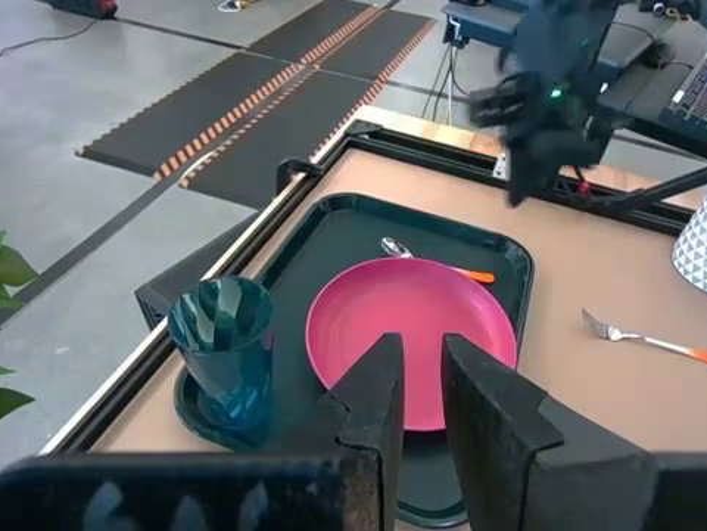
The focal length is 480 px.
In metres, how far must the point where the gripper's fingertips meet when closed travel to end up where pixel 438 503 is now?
0.423

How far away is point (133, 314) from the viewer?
178.5cm

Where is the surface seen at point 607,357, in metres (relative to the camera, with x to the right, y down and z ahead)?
(0.334, 0.121, 0.604)

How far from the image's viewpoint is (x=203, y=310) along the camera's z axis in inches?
17.46

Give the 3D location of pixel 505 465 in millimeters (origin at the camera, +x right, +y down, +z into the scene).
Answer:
(22, 29, 67)

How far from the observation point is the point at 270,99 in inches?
118.90

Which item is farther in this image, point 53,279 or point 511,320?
point 53,279

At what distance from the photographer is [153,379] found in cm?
56.2

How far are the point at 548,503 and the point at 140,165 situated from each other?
268.5cm

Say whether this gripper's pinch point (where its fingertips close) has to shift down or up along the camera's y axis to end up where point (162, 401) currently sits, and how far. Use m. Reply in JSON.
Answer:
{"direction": "down", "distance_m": 0.132}

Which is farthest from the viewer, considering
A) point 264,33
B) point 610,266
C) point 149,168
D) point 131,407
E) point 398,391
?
point 264,33

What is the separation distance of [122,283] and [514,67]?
70.49 inches

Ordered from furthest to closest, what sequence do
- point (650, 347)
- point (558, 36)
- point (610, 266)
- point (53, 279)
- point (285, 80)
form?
point (285, 80) → point (53, 279) → point (610, 266) → point (650, 347) → point (558, 36)

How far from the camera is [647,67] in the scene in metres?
1.130

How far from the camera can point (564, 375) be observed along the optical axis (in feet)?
1.911

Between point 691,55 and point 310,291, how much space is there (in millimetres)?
1184

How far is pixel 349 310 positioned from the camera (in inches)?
24.77

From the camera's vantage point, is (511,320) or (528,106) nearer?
(528,106)

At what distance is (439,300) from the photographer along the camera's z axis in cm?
64.9

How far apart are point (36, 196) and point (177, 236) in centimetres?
73.1

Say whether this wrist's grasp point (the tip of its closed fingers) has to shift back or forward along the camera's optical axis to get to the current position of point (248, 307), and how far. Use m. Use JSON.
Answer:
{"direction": "forward", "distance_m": 0.345}

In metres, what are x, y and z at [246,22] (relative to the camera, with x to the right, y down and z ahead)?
(-0.876, -1.996, 3.982)

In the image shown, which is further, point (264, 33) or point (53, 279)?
point (264, 33)

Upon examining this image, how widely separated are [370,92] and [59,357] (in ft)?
7.740

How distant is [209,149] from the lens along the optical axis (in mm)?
2577

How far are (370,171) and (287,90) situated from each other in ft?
8.075

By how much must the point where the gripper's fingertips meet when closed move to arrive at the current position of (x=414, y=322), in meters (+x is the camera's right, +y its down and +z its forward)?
(0.065, 0.054, 0.516)
